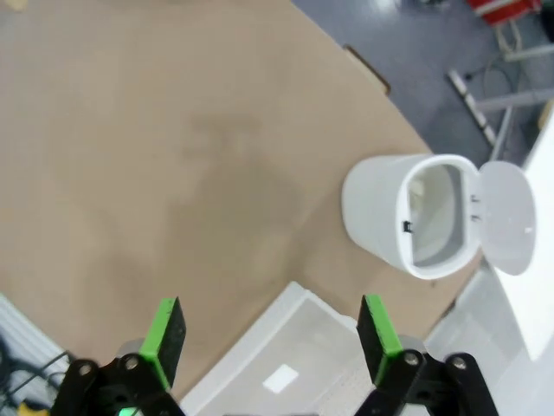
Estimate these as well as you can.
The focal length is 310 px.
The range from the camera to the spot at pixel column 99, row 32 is 30.7 centimetres.
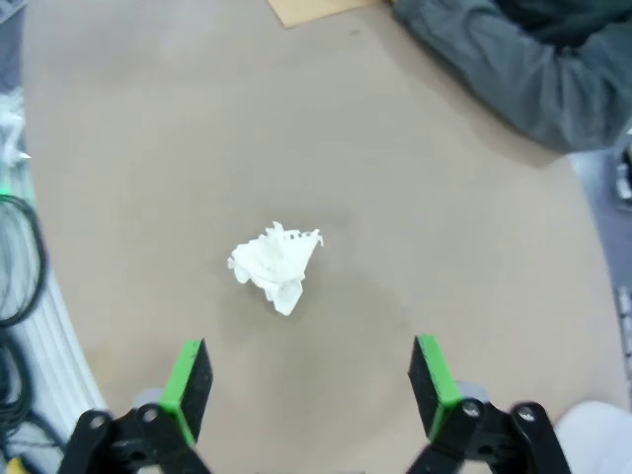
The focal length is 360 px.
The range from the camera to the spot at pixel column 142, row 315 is 31.5 centimetres.
